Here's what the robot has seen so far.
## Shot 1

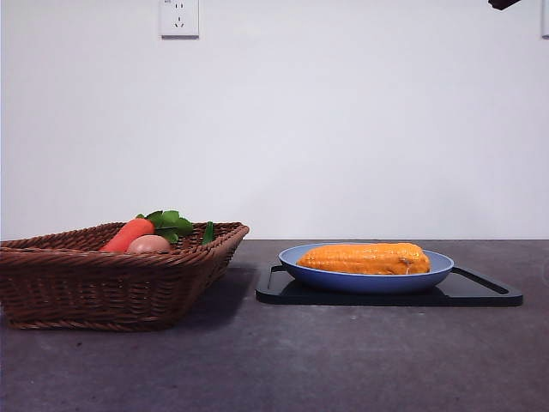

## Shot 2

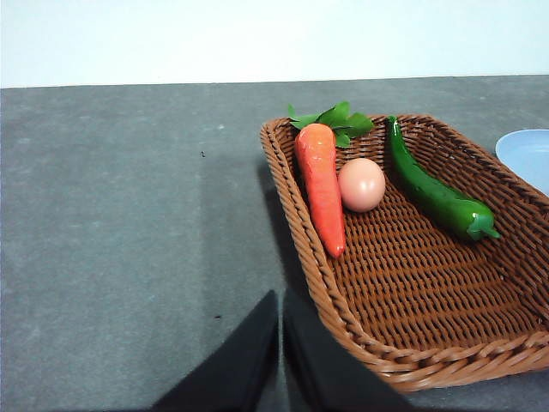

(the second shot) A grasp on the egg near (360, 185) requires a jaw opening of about 42 mm.
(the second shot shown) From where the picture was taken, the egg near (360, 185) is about 335 mm away.
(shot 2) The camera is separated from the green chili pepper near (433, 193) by 342 mm.
